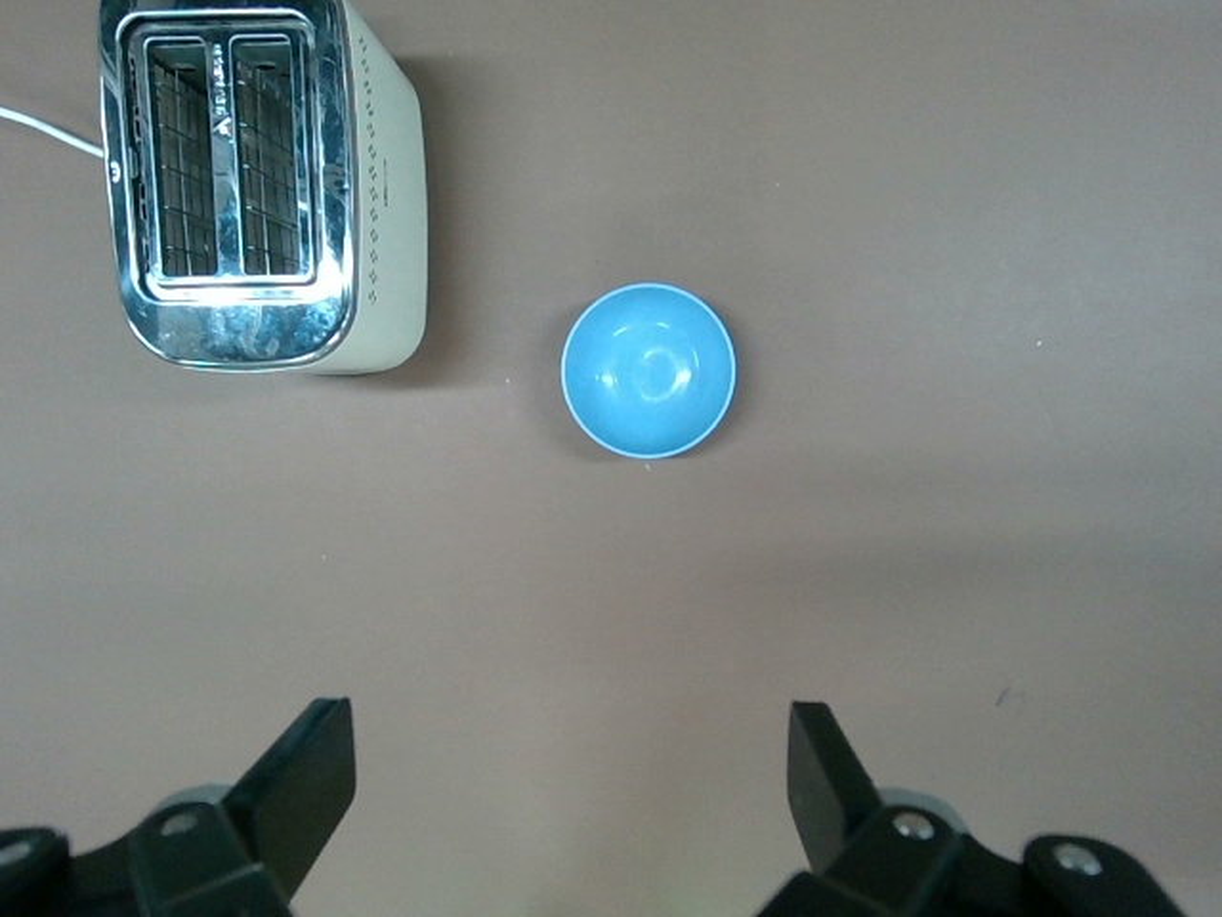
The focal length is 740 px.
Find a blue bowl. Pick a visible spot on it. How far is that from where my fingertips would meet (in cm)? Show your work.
Where the fingertips would meet: at (570, 746), depth ~ 16.4 cm
Blue bowl: at (648, 369), depth ~ 61.5 cm
Forward = object depth - fingertip depth = 61.5 - 16.4 = 45.1 cm
Right of the fingertips ~ 3.6 cm
Down from the fingertips ~ -14.3 cm
Straight-line distance = sqrt(forward**2 + right**2 + down**2) = sqrt(45.1**2 + 3.6**2 + (-14.3)**2) = 47.4 cm
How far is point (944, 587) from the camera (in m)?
0.64
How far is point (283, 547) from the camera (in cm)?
66.0
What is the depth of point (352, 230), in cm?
45.7
